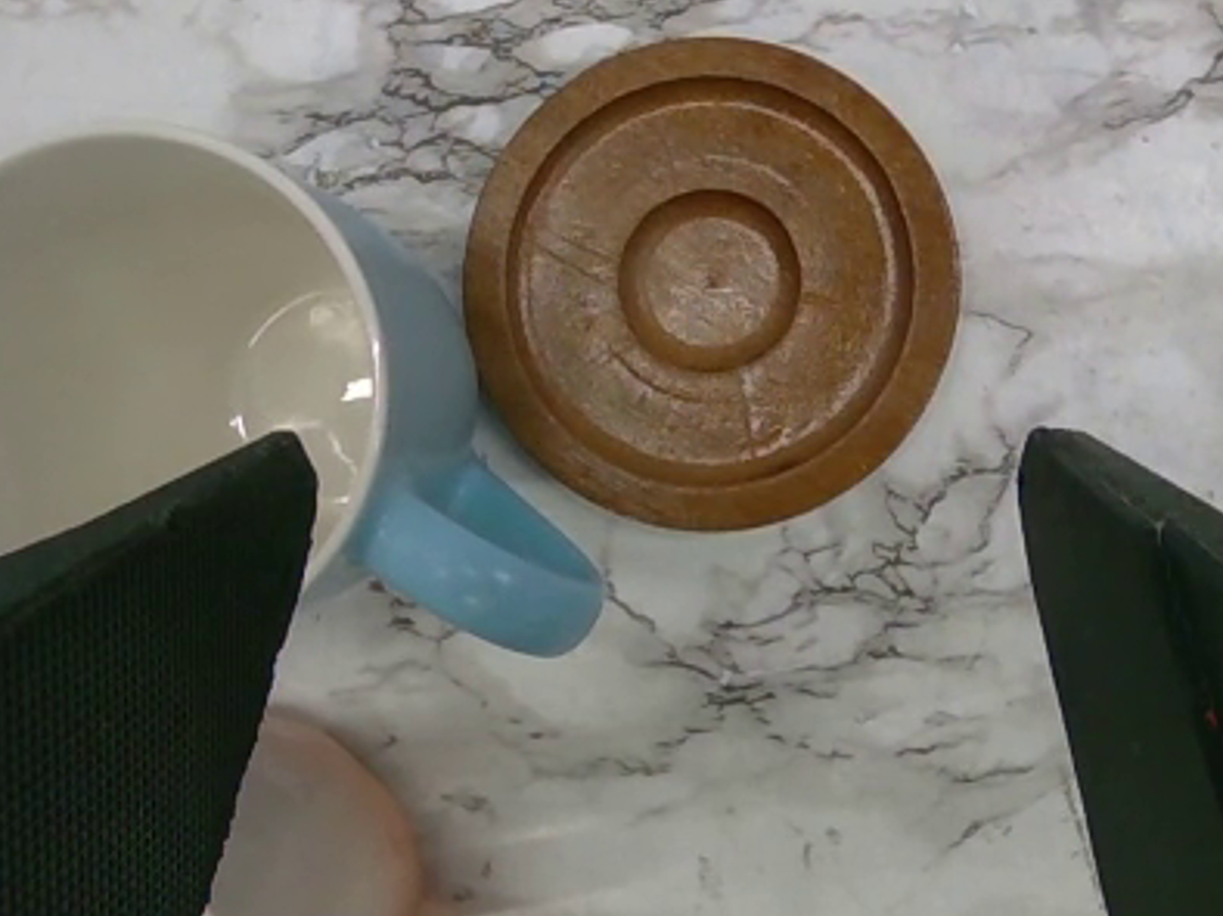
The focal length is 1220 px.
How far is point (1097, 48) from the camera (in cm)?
27.9
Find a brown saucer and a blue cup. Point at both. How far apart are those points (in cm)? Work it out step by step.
Brown saucer: at (718, 284), depth: about 27.2 cm
Blue cup: at (116, 305), depth: about 23.0 cm
Gap across the image: about 11.4 cm
Depth gap = 27.2 - 23.0 = 4.2 cm
Total distance = sqrt(gap across the image^2 + depth gap^2) = sqrt(11.4^2 + 4.2^2) = 12.1 cm
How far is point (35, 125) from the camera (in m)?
0.290
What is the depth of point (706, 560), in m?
0.273
